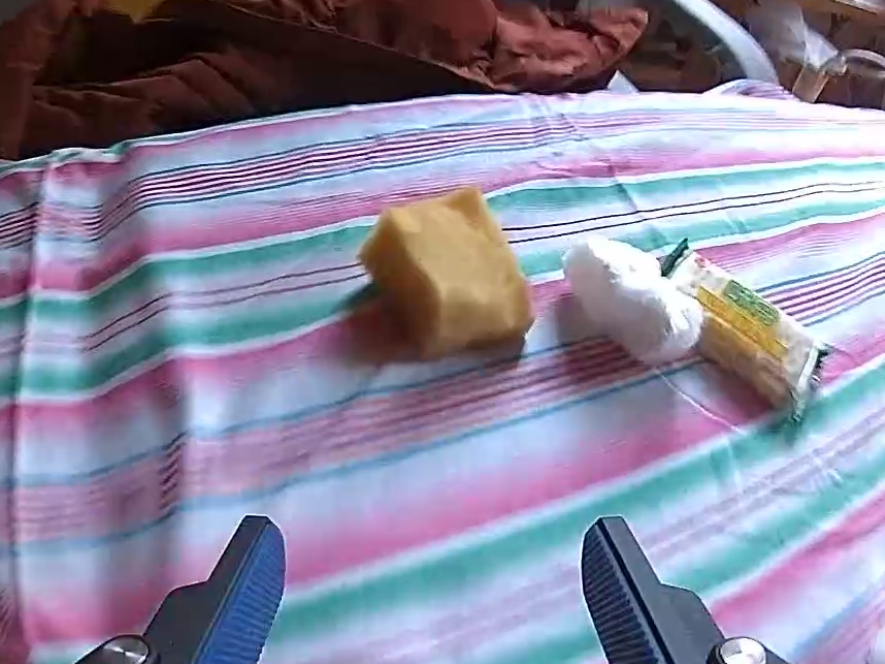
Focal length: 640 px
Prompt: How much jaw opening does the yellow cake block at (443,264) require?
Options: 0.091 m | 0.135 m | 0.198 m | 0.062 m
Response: 0.062 m

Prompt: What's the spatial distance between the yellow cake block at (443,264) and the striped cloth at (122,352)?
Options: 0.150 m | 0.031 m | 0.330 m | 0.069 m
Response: 0.150 m

